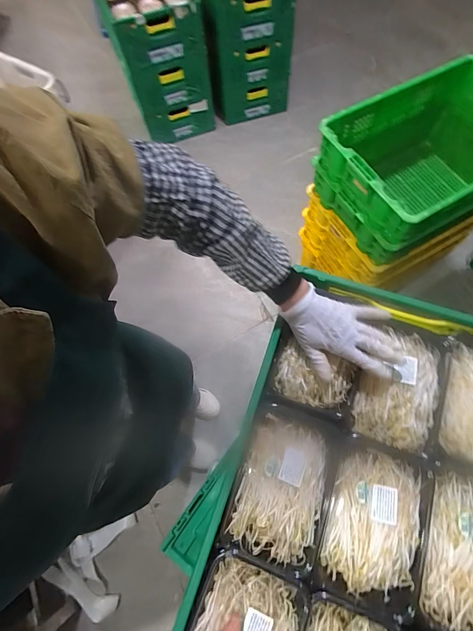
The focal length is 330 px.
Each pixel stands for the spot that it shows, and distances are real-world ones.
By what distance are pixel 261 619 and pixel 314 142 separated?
228.5cm

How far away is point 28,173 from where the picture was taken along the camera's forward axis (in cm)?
20.4

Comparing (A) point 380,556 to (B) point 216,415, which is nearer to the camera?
(A) point 380,556

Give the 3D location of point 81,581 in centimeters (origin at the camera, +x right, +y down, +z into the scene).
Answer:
(-55.9, 97.5, 127.1)

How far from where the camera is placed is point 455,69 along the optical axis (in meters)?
0.948

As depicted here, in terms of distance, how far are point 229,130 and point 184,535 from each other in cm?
218.7

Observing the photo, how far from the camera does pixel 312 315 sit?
466mm

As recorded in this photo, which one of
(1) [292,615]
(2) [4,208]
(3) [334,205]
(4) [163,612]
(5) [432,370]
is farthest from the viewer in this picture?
(4) [163,612]

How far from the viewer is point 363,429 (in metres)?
0.466

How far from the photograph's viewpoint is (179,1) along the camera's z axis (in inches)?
59.91

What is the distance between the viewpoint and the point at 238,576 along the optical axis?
0.403 meters

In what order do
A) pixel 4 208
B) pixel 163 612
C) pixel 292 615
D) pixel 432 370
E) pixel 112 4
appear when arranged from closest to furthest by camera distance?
pixel 4 208
pixel 292 615
pixel 432 370
pixel 163 612
pixel 112 4

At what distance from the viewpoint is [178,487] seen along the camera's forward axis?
136.0 centimetres

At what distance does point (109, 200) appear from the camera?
27.5 cm

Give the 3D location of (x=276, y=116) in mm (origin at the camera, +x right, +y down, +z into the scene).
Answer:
(274, -1315, 2088)

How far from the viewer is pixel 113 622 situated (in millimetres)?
1234

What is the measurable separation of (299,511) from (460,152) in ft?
4.560

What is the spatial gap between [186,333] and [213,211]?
1.219m

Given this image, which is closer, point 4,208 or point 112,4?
point 4,208

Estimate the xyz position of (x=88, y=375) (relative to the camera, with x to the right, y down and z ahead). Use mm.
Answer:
(-121, 49, 280)

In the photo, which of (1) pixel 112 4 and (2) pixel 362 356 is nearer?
(2) pixel 362 356

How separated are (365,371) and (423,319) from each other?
151mm

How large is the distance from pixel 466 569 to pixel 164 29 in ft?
7.082
